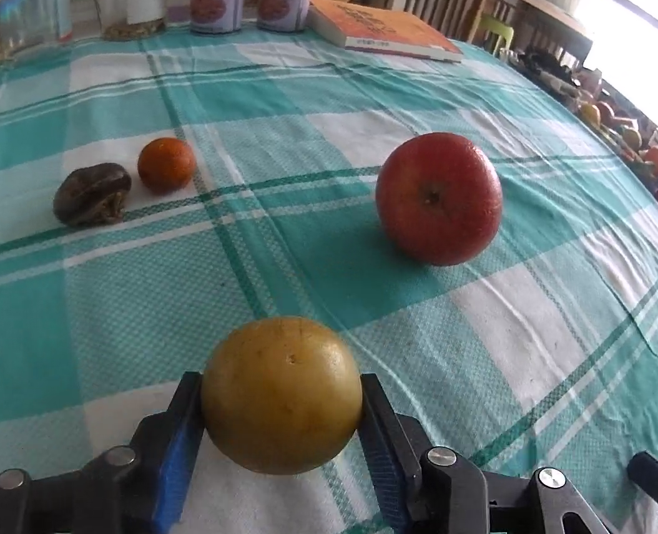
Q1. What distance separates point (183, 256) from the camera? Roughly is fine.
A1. 7 inches, roughly.

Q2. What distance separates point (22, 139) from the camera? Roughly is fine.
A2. 8 inches, roughly.

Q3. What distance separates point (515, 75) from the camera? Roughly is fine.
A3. 22 inches, roughly.

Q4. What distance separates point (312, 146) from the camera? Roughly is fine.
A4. 10 inches, roughly.

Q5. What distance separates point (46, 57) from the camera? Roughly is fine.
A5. 11 inches, roughly.

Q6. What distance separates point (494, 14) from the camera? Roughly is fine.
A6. 86 inches, roughly.

